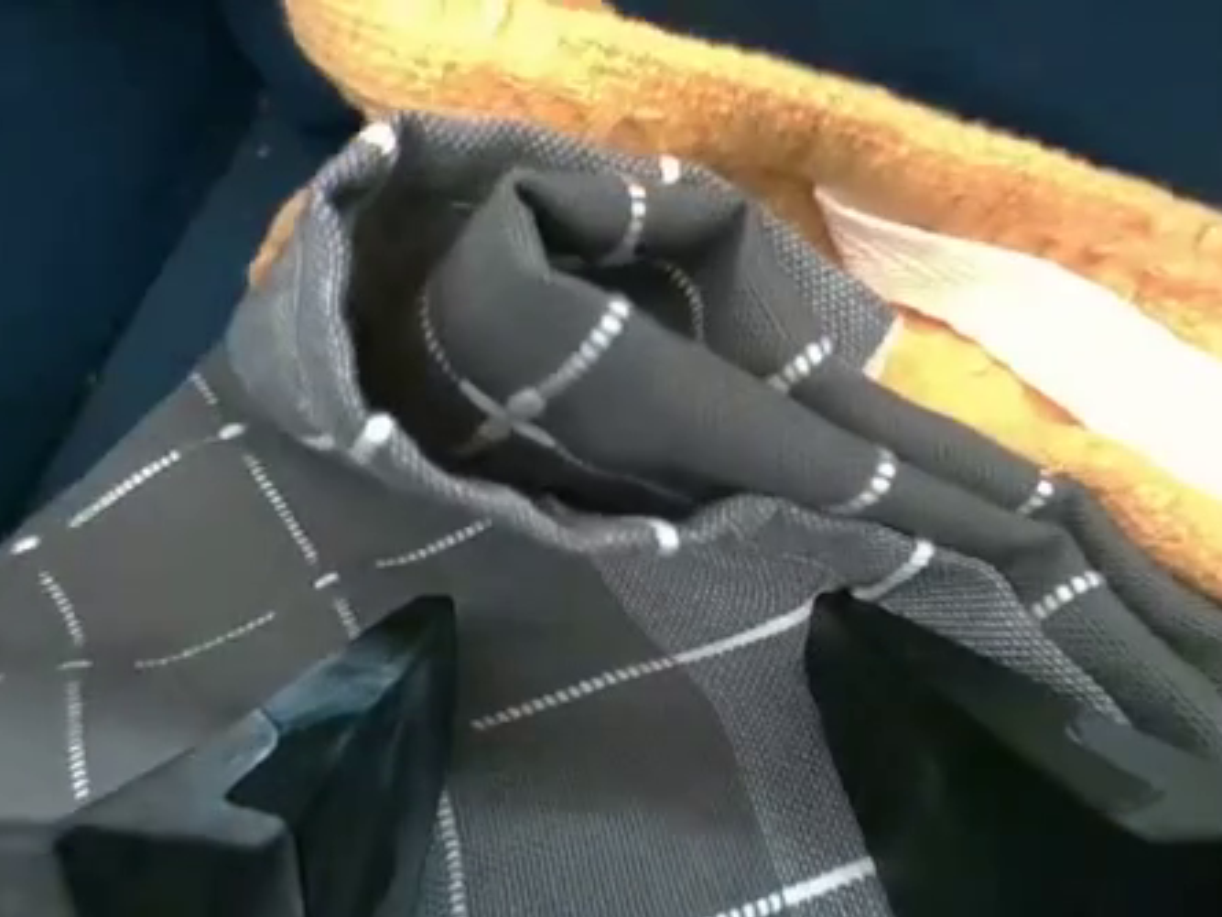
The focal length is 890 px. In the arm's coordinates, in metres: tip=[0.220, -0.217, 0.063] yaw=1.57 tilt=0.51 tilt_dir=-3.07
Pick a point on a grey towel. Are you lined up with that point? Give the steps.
Grey towel: pixel (586, 553)
Going straight down, the gripper lands at: (636, 643)
Gap right in the picture ~ -0.006 m
Gap up in the picture ~ 0.011 m
Picture right, in the arm's axes = (cos(yaw), sin(yaw)) = (cos(1.57), sin(1.57)) = (0.001, 1.000)
Picture up, in the arm's axes = (-sin(yaw), cos(yaw)) = (-1.000, 0.001)
Move = gap right * picture right + gap up * picture up = -0.006 * (0.001, 1.000) + 0.011 * (-1.000, 0.001) = (-0.011, -0.006) m
New position = tip + move = (0.220, -0.217) + (-0.011, -0.006) = (0.209, -0.223) m
Distance to move = sqrt((-0.011)**2 + (-0.006)**2) = 0.013 m
Lined up (within 0.02 m)? 0.013 < 0.02, so yes
